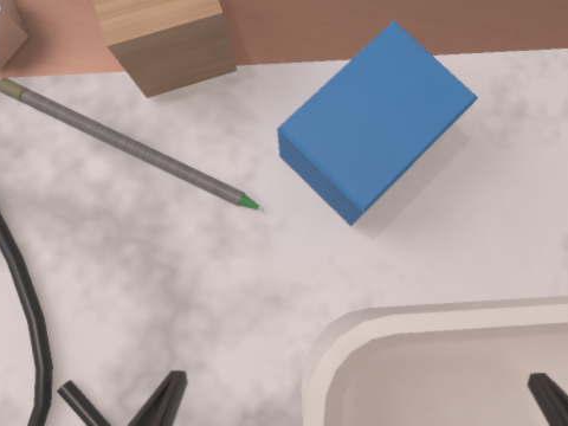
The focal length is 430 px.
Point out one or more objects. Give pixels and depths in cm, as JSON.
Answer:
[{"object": "pen", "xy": [126, 143], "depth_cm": 19.6}, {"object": "cube", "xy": [167, 42], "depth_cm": 17.1}, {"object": "block", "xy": [372, 122], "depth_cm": 16.2}]

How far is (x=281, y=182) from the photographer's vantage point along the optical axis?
199 mm

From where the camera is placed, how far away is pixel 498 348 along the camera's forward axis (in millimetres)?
181

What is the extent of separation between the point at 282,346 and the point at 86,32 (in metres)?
0.176

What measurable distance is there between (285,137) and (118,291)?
0.100 meters

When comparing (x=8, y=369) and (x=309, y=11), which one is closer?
(x=8, y=369)

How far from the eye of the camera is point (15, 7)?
216mm

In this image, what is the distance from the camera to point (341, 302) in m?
0.189

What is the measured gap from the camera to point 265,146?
0.202 metres

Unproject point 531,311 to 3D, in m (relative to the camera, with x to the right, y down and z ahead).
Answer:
(0.086, 0.034, 0.143)

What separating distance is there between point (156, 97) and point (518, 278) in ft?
0.620

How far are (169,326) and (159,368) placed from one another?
0.018 meters

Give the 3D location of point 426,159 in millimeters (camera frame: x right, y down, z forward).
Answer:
(68, -26, 199)

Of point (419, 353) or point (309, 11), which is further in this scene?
point (309, 11)

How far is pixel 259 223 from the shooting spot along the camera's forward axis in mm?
196

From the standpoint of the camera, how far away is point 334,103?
0.163 meters

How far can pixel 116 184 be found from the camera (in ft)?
0.656
